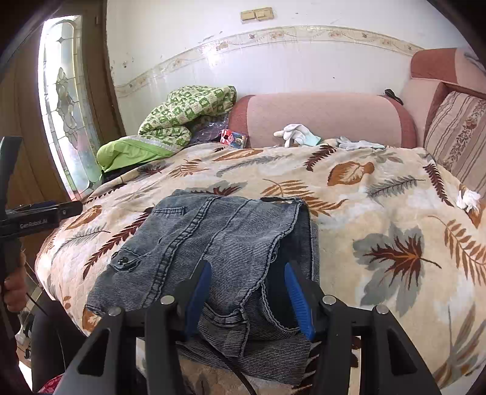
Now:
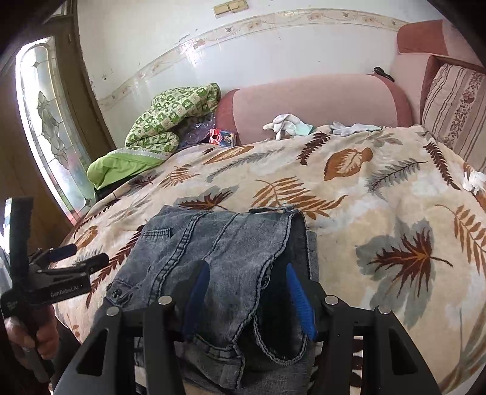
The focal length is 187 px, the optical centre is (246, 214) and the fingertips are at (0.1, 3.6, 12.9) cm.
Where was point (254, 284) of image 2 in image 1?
[265, 255]
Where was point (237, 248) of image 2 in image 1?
[249, 226]
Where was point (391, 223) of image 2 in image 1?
[386, 225]
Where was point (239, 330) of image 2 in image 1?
[247, 295]
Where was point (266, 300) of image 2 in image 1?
[273, 273]
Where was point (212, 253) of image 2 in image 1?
[225, 229]
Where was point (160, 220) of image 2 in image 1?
[173, 200]
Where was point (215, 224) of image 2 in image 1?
[229, 205]
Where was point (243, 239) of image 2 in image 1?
[255, 220]
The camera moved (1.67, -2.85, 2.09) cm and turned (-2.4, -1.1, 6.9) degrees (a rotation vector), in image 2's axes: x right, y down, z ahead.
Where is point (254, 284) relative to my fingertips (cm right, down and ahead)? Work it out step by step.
Match in image 1: (265, 255)
Lens distortion: small
Without the rotation = (265, 255) rotated by (2.4, 1.1, -6.9) degrees = (273, 244)
Parallax in y = 244 - 284 = -40 px
Pixels from centre = 244 - 214 = 30 px
Depth = (focal length · move down - pixels from centre · move ahead) / parallax = (187 · (-2.85) - 30 · 2.09) / (-40) = (-532.95 - 62.7) / (-40) = -595.65 / (-40) = 14.9 cm
Right of the camera ≈ 0.7 cm
Down from the camera ≈ 5.9 cm
Offset = (right, down, depth) - fingertips = (0.7, 5.9, 14.9) - (0.1, 3.6, 12.9) = (0.6, 2.3, 2.0) cm
Between the fingers? no
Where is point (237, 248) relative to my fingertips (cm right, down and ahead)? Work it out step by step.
Match in image 1: (249, 226)
Lens distortion: small
Without the rotation = (249, 226) rotated by (2.4, 1.1, -6.9) degrees = (254, 218)
Parallax in y = 218 - 248 = -30 px
Pixels from centre = 218 - 214 = 4 px
Depth = (focal length · move down - pixels from centre · move ahead) / parallax = (187 · (-2.85) - 4 · 2.09) / (-30) = (-532.95 - 8.36) / (-30) = -541.31 / (-30) = 18.0 cm
Right of the camera = (x - centre x) · depth / focal length = (237 - 246) · 18.0 / 187 = -0.9 cm
Down from the camera = (y - centre y) · depth / focal length = (248 - 214) · 18.0 / 187 = 3.3 cm
Offset = (right, down, depth) - fingertips = (-0.9, 3.3, 18.0) - (0.1, 3.6, 12.9) = (-1.0, -0.3, 5.1) cm
Between the fingers? no
